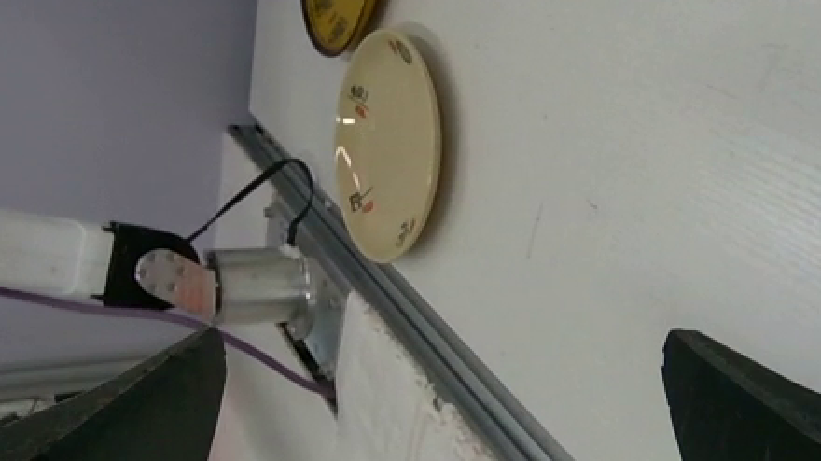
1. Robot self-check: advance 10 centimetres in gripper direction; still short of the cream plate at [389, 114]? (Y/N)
Y
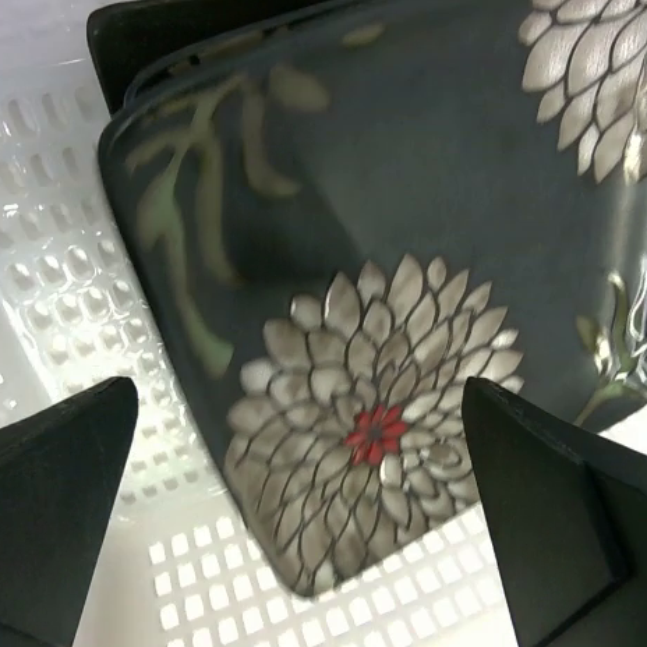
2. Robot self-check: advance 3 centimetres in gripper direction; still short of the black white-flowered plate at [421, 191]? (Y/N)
Y
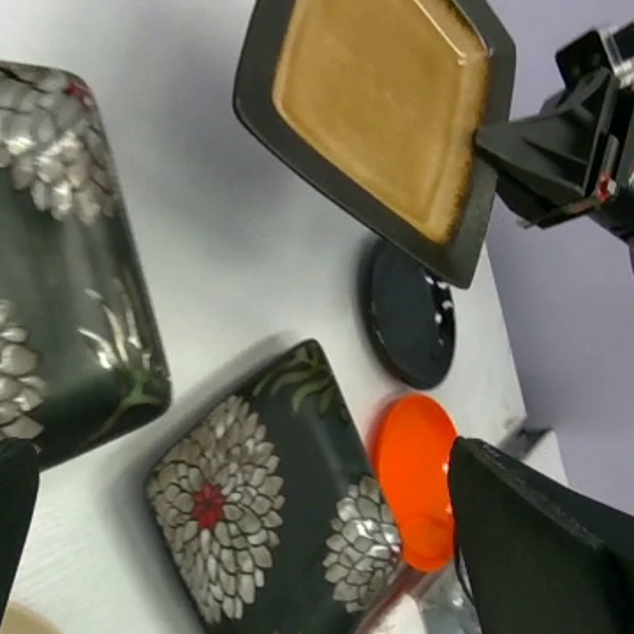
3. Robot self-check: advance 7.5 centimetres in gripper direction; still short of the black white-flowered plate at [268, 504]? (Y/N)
Y
